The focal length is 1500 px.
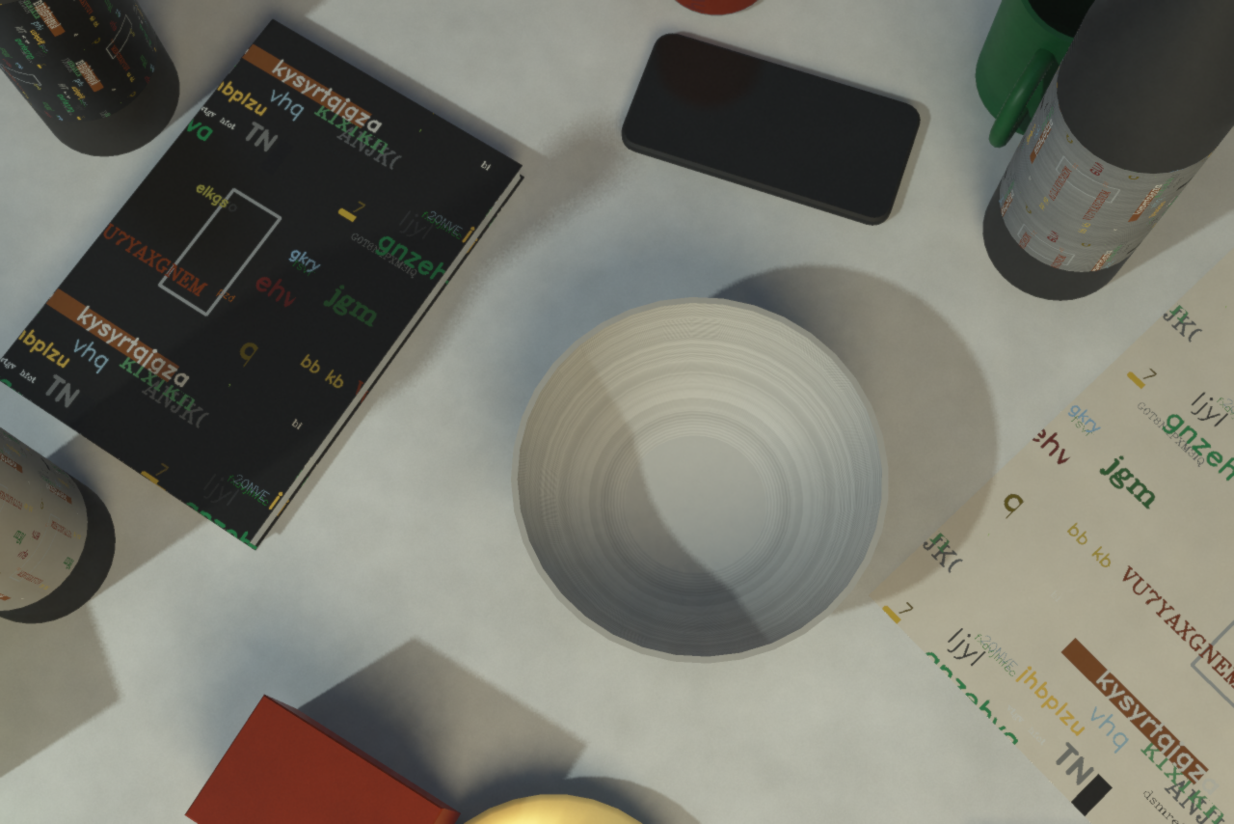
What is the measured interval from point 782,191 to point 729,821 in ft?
1.06

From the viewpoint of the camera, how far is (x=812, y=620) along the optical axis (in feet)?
2.21

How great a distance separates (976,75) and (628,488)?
0.984 ft

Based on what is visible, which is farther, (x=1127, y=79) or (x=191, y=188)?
(x=191, y=188)

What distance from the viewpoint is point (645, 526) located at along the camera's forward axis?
74.7 cm

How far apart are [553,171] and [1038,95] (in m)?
0.26

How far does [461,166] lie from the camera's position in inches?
31.28

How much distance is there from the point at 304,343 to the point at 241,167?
10.7 cm

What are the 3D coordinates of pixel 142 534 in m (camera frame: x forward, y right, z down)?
(0.755, -0.239, 0.061)

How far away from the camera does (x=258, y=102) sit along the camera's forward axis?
2.650 feet

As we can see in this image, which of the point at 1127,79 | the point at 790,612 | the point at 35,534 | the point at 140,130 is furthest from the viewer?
the point at 140,130

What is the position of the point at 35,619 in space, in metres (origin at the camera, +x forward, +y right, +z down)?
(0.734, -0.285, 0.102)

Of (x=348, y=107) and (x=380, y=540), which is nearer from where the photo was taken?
(x=380, y=540)

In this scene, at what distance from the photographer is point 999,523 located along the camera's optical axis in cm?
74.8

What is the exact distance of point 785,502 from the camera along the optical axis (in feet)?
2.45

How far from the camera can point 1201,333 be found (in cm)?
77.5

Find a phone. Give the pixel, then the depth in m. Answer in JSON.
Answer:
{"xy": [771, 128], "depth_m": 0.805}

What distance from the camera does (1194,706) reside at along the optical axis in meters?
0.72

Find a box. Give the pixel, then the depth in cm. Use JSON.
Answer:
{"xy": [307, 779], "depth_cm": 65.5}
